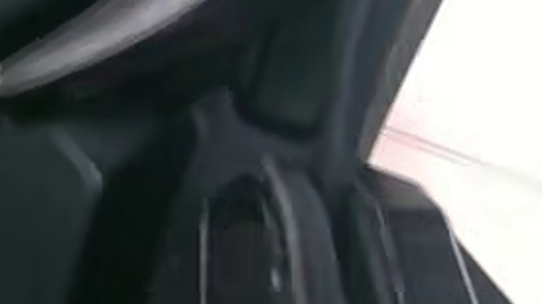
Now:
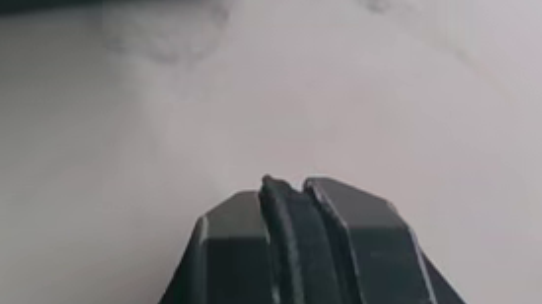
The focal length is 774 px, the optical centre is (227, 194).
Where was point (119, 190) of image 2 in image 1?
out of view
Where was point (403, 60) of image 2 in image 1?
out of view
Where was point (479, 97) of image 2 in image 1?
out of view
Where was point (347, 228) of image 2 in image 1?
on the gripper
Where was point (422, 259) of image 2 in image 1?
on the gripper
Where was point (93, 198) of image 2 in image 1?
out of view
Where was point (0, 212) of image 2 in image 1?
out of view
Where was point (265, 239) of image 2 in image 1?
on the gripper
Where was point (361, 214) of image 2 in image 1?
on the gripper
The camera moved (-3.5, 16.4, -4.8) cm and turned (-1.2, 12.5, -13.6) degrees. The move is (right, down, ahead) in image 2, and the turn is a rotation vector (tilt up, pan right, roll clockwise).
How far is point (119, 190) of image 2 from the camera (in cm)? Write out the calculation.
Same point in image 1: out of view, so can't triangulate
Depth by eye ≈ 11.6 cm
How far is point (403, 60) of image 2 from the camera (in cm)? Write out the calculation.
Same point in image 1: out of view, so can't triangulate
Depth by eye ≈ 15.2 cm
